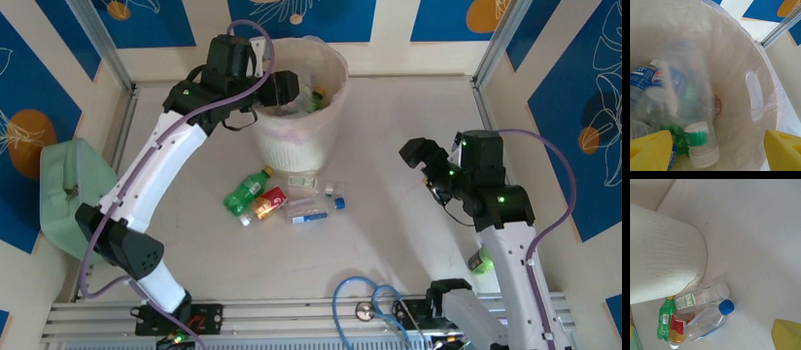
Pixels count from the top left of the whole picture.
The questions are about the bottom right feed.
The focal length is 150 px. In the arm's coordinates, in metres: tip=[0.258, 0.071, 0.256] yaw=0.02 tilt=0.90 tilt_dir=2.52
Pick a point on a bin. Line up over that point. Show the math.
Bin: pixel (646, 256)
Where the gripper would land: (799, 293)
Error right in the picture ≈ -0.208 m
Error up in the picture ≈ 0.065 m
Picture right, in the arm's axes = (cos(yaw), sin(yaw)) = (cos(0.02), sin(0.02)) = (1.000, 0.020)
Picture up, in the arm's axes = (-sin(yaw), cos(yaw)) = (-0.020, 1.000)
Move = error right × picture right + error up × picture up = -0.208 × (1.000, 0.020) + 0.065 × (-0.020, 1.000) = (-0.209, 0.061) m
Target = tip + move = (0.258, 0.071) + (-0.209, 0.061) = (0.049, 0.132) m
Distance to move = √((-0.209)² + 0.061²) = 0.218 m
Lined up before moving (within 0.02 m)? 0.218 ≥ 0.02, so no
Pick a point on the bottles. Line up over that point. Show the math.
Bottles: pixel (700, 296)
Where the gripper would land: (799, 293)
Error right in the picture ≈ -0.195 m
Error up in the picture ≈ -0.022 m
Picture right, in the arm's axes = (cos(yaw), sin(yaw)) = (cos(0.02), sin(0.02)) = (1.000, 0.020)
Picture up, in the arm's axes = (-sin(yaw), cos(yaw)) = (-0.020, 1.000)
Move = error right × picture right + error up × picture up = -0.195 × (1.000, 0.020) + (-0.022) × (-0.020, 1.000) = (-0.195, -0.026) m
Target = tip + move = (0.258, 0.071) + (-0.195, -0.026) = (0.063, 0.045) m
Distance to move = √((-0.195)² + (-0.026)²) = 0.197 m
Lined up before moving (within 0.02 m)? 0.197 ≥ 0.02, so no
